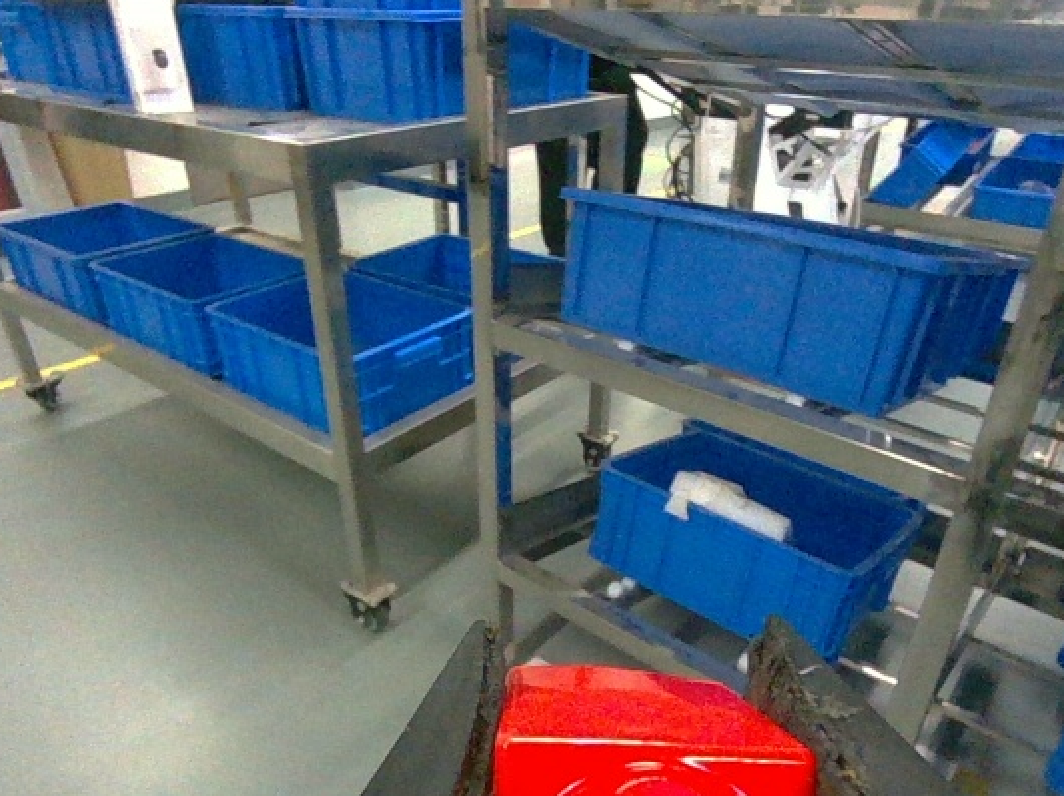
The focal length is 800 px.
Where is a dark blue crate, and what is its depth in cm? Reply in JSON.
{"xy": [166, 326], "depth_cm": 166.6}
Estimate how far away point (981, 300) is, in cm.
104.5
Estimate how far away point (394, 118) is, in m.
1.365
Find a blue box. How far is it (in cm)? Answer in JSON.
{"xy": [845, 316], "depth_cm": 85.0}
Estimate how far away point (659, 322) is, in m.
0.994
